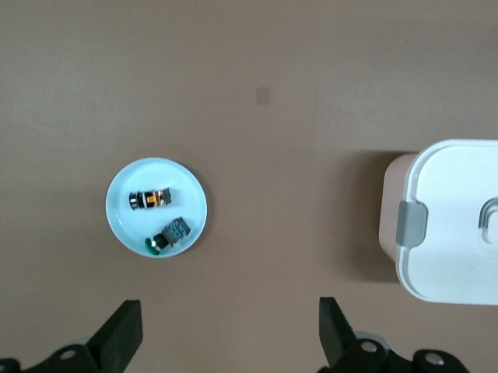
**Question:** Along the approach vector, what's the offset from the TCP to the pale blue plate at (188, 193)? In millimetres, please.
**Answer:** around 400 millimetres

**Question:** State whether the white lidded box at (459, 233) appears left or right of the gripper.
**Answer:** right

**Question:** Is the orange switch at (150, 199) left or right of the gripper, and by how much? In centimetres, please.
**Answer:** 16.8 centimetres left

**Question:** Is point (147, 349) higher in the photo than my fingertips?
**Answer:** no

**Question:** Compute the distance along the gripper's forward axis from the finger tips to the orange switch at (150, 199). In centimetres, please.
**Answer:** around 36.8 centimetres

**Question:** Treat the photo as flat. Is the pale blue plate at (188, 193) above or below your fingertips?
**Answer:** above

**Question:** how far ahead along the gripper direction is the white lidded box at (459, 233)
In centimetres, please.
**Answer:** around 25.4 centimetres

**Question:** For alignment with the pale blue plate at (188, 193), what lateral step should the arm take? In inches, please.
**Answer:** 4.2 inches left

